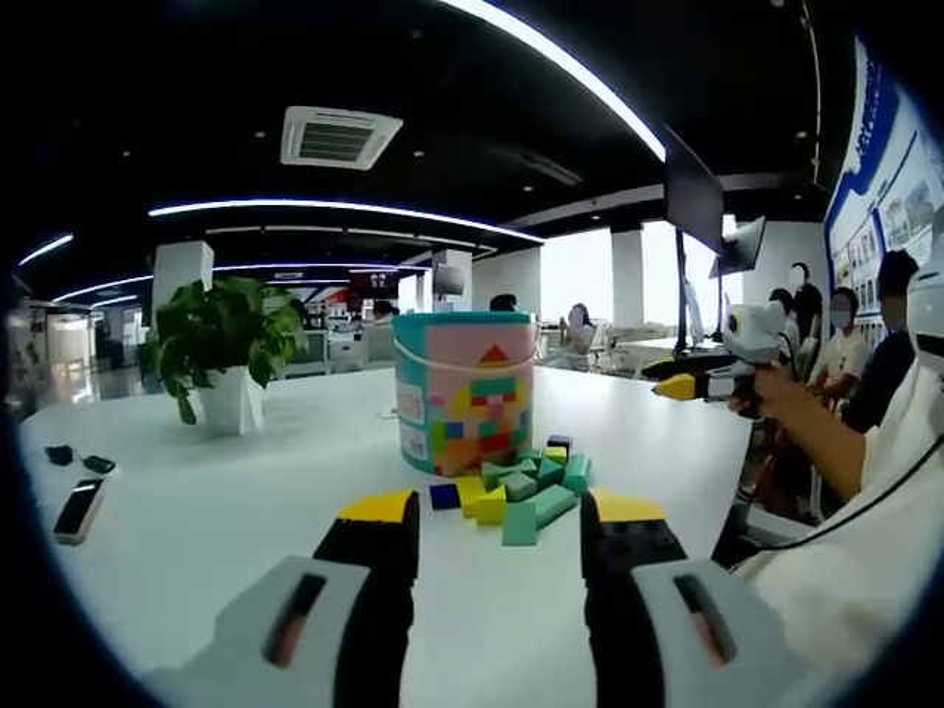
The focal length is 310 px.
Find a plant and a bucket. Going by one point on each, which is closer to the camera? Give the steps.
Plant: pixel (241, 323), depth ≈ 38.3 cm
Bucket: pixel (463, 362), depth ≈ 34.7 cm
Compare the depths: 34.7 < 38.3
Closer: bucket
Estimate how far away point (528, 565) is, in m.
0.212
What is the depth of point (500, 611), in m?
0.163
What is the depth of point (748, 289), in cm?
314.1
